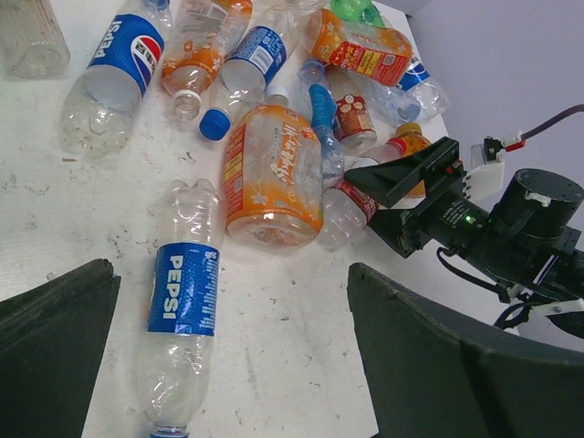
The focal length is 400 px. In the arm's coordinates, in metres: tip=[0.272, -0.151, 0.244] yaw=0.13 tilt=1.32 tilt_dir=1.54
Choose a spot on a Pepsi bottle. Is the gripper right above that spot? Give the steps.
Pepsi bottle: pixel (182, 287)
Where the gripper would land: (89, 330)
Gap right in the image ≈ 0.057 m
Gap up in the image ≈ 0.034 m
Image right, in the arm's axes = (cos(yaw), sin(yaw)) = (cos(0.13), sin(0.13)) = (0.992, 0.130)
Image up, in the arm's axes = (-sin(yaw), cos(yaw)) = (-0.130, 0.992)
Move = gap right × image right + gap up × image up = 0.057 × (0.992, 0.130) + 0.034 × (-0.130, 0.992) = (0.052, 0.041) m
Goal = tip + move = (0.272, -0.151) + (0.052, 0.041) = (0.324, -0.110) m
Length of the move = √(0.052² + 0.041²) = 0.066 m
Lined up (within 0.02 m)? 0.066 ≥ 0.02, so no
